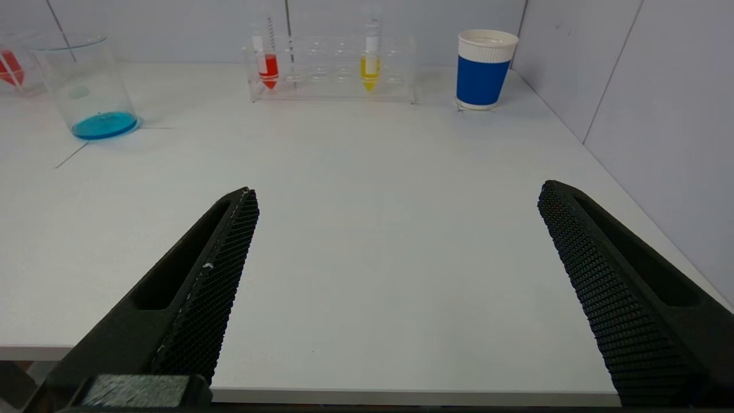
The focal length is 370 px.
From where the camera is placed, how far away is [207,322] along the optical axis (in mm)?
87

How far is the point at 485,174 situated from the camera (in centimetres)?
39.2

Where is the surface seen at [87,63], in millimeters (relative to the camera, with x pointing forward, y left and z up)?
(395, 301, 158)

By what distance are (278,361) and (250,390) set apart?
0.022m

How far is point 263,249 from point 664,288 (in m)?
0.266

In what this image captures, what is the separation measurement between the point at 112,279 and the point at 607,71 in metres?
0.509

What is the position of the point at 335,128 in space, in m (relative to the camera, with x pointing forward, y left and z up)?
(0.471, 0.044, 0.104)

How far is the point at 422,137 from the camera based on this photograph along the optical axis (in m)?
0.455

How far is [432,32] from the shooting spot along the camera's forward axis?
0.644 m

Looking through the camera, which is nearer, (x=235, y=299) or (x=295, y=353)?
(x=295, y=353)

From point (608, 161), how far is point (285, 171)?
0.346 meters

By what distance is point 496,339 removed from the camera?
0.239m

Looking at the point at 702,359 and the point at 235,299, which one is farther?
the point at 235,299

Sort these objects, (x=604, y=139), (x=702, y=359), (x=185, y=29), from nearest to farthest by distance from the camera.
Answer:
(x=702, y=359) → (x=604, y=139) → (x=185, y=29)

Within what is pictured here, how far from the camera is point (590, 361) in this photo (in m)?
0.227

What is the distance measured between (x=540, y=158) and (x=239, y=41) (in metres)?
0.539

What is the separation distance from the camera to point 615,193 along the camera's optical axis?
0.369 m

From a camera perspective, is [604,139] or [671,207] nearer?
[671,207]

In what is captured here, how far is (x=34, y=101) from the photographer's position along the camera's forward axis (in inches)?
20.81

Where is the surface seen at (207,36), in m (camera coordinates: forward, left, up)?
(0.649, 0.284, 0.305)

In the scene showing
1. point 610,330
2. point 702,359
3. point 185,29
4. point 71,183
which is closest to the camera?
point 702,359

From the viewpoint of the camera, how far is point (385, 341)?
0.778ft

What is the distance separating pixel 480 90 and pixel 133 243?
1.432ft
